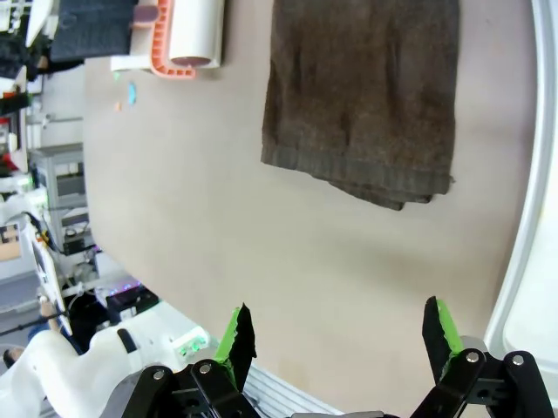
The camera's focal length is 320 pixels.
depth of the spot at (336,196) = 0.255 metres
the spot at (72,228) camera depth = 1.730 metres
direct distance the spot at (72,228)–the spot at (26,125) = 0.713 metres
true distance the spot at (477,44) to the spot at (336,196) = 0.161 metres
the spot at (281,70) distance from viewpoint = 0.249 metres
lens-to-spot at (446,280) distance = 0.210 metres
the spot at (26,125) depth = 1.308 metres
the spot at (467,203) depth value = 0.191 metres
